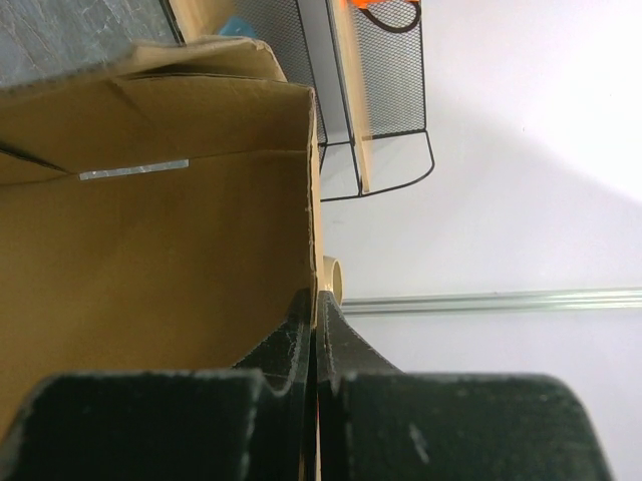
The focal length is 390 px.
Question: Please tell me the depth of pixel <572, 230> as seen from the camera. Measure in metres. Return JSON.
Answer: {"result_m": 0.674}

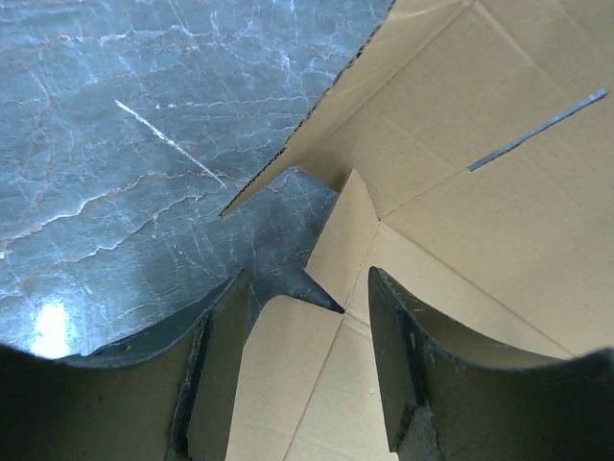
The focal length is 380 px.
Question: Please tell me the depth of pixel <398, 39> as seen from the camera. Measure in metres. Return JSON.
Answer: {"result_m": 0.115}

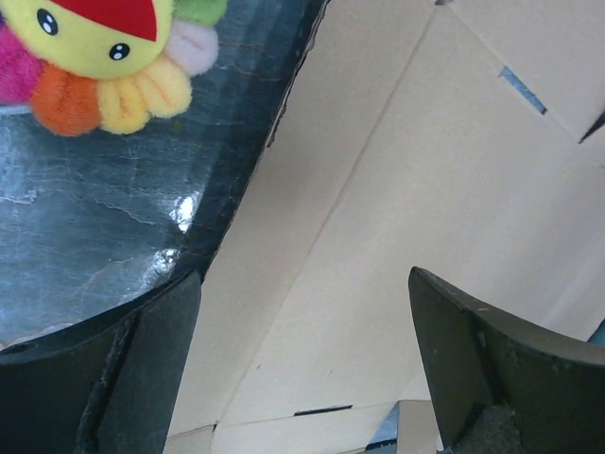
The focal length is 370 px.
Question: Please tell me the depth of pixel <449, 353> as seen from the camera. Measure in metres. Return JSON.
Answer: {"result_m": 0.106}

